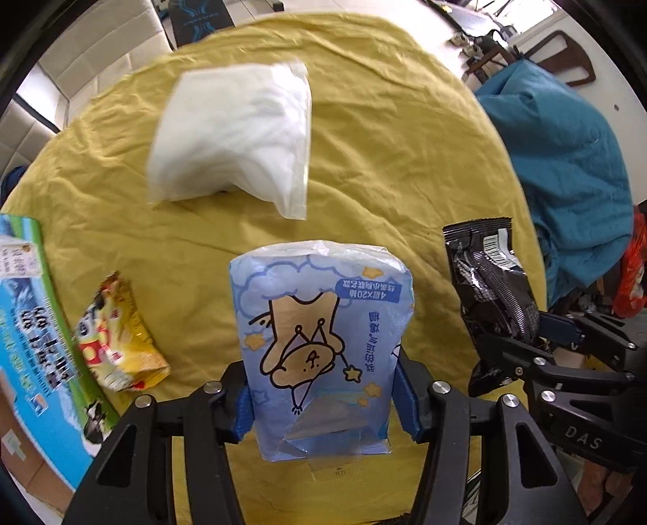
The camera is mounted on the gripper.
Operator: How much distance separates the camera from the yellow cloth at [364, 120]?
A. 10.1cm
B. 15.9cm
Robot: B
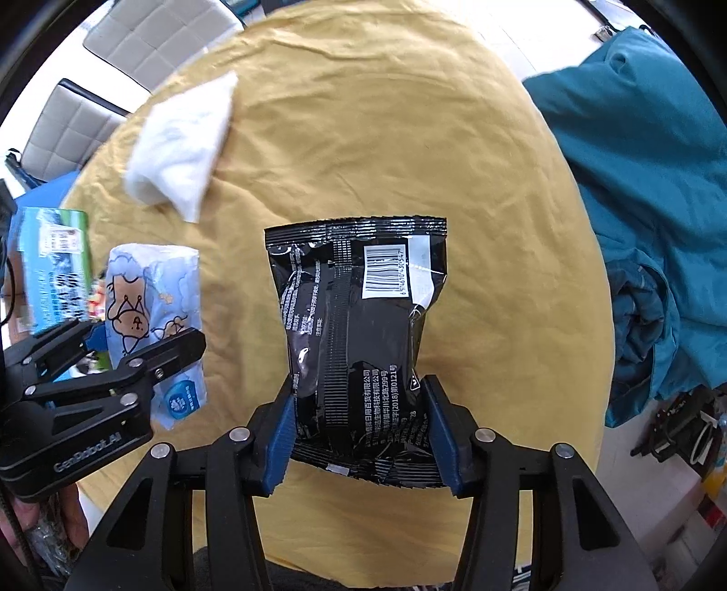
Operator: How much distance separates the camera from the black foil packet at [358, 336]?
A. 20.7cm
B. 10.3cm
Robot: B
